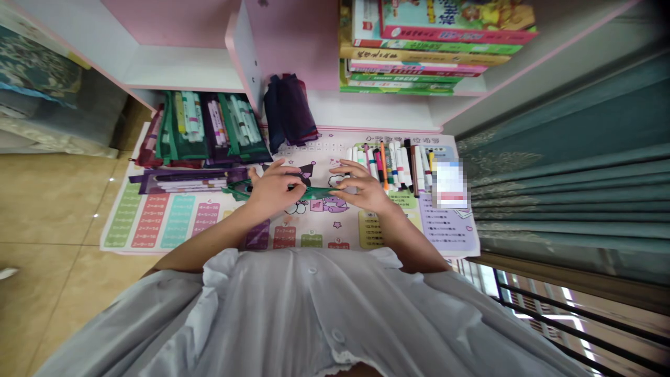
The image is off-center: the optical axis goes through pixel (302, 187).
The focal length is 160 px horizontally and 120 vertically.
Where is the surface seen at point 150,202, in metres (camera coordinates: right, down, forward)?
(-0.338, 0.043, 0.360)

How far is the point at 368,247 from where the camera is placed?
35.3 cm

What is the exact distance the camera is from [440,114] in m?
0.45

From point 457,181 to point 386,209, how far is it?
277 millimetres

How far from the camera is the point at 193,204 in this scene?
14.35 inches

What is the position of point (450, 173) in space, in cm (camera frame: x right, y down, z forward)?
(37.8, -5.2, 41.5)

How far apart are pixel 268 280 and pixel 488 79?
606 millimetres

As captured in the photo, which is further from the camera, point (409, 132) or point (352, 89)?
point (409, 132)

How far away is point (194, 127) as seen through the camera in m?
0.33

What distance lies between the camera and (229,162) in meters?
0.36

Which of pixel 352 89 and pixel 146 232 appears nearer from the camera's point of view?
pixel 352 89

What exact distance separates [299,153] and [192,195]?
0.28 m

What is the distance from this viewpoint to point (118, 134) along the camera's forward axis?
3.452 ft

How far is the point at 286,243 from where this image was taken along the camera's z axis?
1.154 ft

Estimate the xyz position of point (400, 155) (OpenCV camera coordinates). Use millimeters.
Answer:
(228, -103, 379)

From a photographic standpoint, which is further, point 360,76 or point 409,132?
point 409,132

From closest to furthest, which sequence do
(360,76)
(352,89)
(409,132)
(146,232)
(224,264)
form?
(224,264)
(360,76)
(352,89)
(146,232)
(409,132)

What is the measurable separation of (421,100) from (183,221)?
2.483ft

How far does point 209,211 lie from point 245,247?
0.13 metres

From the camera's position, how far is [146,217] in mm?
353

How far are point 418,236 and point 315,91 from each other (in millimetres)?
546

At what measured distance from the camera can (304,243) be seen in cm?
35.3

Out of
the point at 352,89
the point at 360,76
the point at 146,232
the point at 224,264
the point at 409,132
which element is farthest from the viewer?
the point at 409,132
